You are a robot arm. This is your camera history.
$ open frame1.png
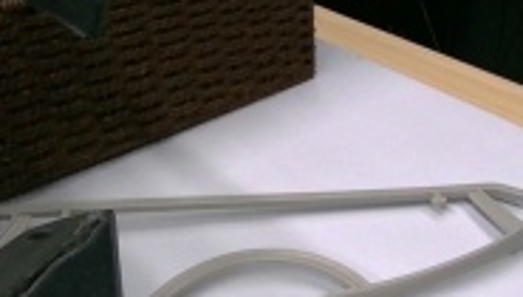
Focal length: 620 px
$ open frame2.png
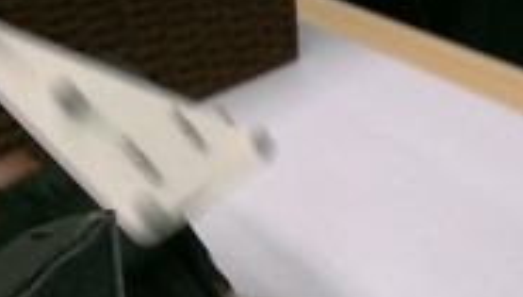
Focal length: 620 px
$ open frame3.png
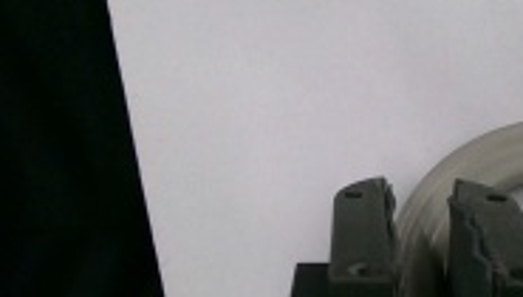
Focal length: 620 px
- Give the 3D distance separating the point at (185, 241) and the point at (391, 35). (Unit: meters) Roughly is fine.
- ~0.06 metres
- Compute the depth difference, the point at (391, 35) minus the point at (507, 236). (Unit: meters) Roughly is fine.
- ~0.06 metres
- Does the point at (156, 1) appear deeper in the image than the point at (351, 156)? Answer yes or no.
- Yes
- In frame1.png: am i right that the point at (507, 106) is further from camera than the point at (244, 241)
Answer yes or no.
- Yes
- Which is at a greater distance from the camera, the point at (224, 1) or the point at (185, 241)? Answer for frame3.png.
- The point at (224, 1)
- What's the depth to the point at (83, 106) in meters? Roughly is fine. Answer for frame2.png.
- ~0.17 metres
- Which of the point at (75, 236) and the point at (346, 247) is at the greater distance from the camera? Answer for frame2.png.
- The point at (346, 247)
